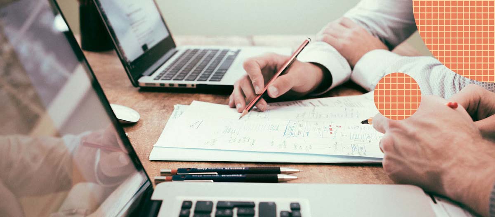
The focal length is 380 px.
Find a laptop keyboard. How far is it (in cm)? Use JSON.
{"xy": [199, 66], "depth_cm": 64.3}
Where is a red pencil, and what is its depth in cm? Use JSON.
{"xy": [274, 77], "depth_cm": 50.6}
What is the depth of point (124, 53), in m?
0.572
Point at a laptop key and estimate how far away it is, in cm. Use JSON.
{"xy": [234, 204], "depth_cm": 31.9}
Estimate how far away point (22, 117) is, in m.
0.268
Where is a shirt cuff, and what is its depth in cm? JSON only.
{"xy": [327, 62], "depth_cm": 57.3}
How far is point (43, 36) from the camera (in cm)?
29.3
